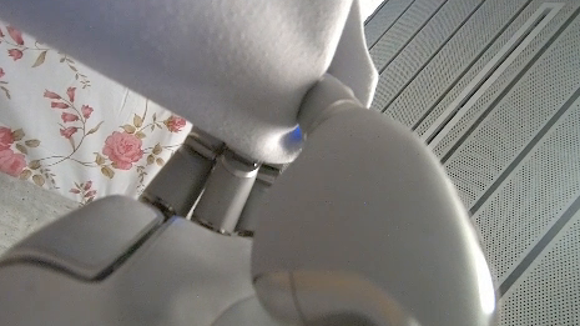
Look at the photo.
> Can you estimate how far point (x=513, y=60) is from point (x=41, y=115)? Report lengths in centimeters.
171.5 centimeters
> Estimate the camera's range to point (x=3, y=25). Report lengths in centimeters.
40.2 centimeters
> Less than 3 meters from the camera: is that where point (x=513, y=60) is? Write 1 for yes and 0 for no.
1
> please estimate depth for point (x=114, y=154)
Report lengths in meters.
0.571 meters
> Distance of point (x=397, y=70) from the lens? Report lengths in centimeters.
162.0 centimeters
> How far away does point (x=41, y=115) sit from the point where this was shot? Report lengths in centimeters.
47.4 centimeters
